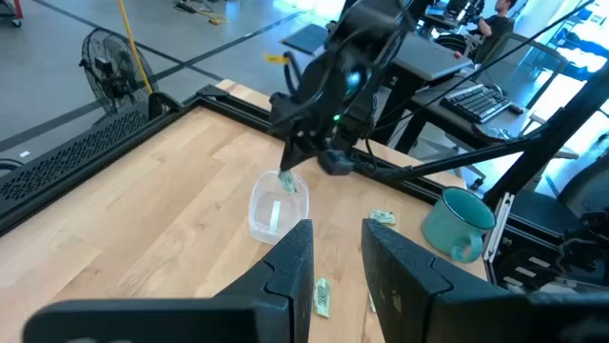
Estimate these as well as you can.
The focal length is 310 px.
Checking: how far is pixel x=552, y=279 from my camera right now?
72.7cm
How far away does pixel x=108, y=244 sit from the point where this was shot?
42.0cm
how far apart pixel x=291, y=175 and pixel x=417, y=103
68.8cm
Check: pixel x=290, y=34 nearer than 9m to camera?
yes
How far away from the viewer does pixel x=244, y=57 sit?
312.2cm
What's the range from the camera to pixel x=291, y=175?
58.0cm
